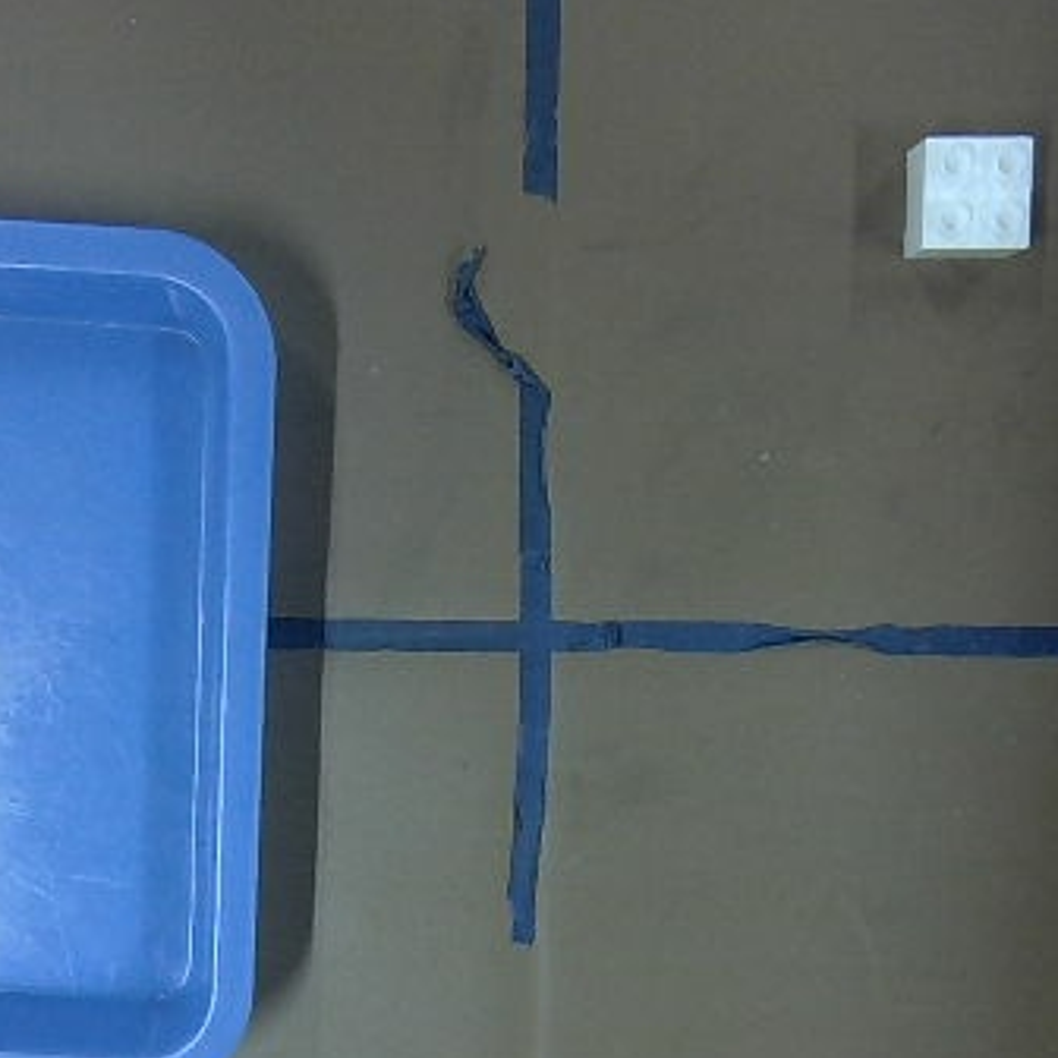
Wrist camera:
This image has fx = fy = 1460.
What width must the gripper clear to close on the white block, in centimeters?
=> From the image, the width of the white block is estimated at 4 centimetres.
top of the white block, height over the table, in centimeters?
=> The top of the white block is 2 centimetres above the table.
